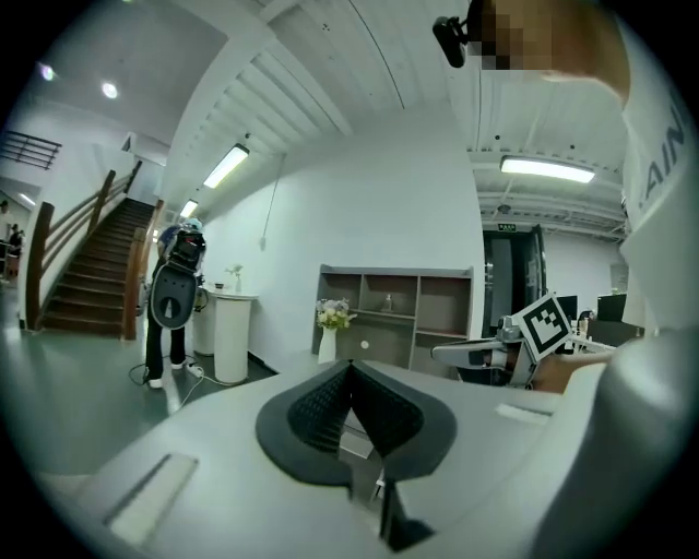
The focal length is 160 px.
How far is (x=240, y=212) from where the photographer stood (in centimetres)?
204.9

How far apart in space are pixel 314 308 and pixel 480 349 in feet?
3.651

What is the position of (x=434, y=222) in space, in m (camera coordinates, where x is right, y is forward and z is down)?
(0.493, 0.866, -0.331)

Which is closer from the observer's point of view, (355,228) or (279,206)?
(355,228)

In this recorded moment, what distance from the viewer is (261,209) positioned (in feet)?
5.783

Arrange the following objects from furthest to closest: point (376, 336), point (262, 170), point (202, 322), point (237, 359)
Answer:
1. point (262, 170)
2. point (202, 322)
3. point (237, 359)
4. point (376, 336)

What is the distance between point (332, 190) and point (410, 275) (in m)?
0.964

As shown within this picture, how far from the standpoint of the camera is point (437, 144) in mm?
886

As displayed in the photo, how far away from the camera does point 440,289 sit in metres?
0.815

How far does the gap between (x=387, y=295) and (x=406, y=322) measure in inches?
7.58

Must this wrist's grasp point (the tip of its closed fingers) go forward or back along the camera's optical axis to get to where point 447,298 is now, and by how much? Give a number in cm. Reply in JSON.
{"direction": "forward", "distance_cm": 68.4}

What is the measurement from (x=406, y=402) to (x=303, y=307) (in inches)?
49.30

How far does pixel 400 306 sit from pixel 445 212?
24.01 inches

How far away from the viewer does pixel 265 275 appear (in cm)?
152.6

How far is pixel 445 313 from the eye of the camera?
79.0 centimetres

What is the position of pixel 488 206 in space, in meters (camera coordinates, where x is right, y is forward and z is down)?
(2.256, 2.064, -1.171)

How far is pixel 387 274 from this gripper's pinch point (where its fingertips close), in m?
0.771

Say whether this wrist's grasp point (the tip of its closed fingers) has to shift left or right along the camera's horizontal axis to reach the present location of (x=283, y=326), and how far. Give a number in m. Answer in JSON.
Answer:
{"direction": "left", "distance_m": 0.568}

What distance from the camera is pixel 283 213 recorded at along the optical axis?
153.2 cm

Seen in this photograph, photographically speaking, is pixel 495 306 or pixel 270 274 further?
pixel 495 306

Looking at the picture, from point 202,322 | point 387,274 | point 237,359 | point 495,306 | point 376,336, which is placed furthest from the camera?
point 495,306

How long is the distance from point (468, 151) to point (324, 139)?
5.278 ft

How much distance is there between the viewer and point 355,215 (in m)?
1.121

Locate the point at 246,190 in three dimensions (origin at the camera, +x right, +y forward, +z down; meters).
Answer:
(-1.572, 2.101, -1.359)

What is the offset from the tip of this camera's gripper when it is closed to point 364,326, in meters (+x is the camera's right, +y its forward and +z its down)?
(0.085, 0.884, 0.244)

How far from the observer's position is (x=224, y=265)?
2.059 metres
